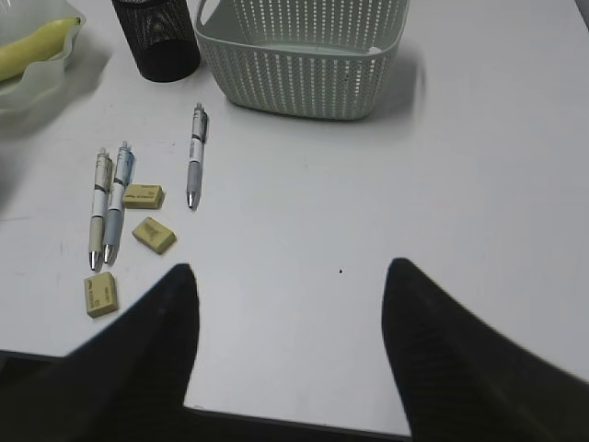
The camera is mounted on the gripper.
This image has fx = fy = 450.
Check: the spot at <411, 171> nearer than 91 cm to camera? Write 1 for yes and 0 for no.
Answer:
1
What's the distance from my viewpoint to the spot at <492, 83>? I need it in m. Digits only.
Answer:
0.500
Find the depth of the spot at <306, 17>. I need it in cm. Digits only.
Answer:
52.8
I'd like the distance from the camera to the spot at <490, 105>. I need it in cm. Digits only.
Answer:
47.9
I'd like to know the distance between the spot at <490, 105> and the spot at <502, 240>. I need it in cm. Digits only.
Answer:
17.0
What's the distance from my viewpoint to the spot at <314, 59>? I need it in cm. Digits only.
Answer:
40.6
